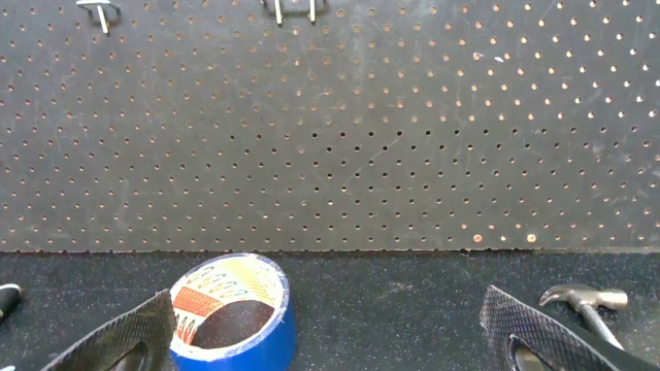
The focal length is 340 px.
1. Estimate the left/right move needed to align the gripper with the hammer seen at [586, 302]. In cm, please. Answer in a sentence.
The sideways correction needed to align the end effector with the hammer seen at [586, 302] is 20 centimetres to the right.
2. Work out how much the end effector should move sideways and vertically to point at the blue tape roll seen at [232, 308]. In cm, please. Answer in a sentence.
The alignment correction needed for the blue tape roll seen at [232, 308] in the end effector's frame is 8 centimetres to the left and 15 centimetres down.
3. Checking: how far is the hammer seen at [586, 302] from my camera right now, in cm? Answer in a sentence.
The depth at the hammer seen at [586, 302] is 26 centimetres.
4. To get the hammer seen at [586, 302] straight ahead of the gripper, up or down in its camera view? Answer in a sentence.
For the fingers to point right at the hammer seen at [586, 302], the wrist-cam view says move down.
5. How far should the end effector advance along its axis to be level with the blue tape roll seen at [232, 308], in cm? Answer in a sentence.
Counting only the direction the gripper points, the blue tape roll seen at [232, 308] is ahead of the jaw tips by 12 centimetres.
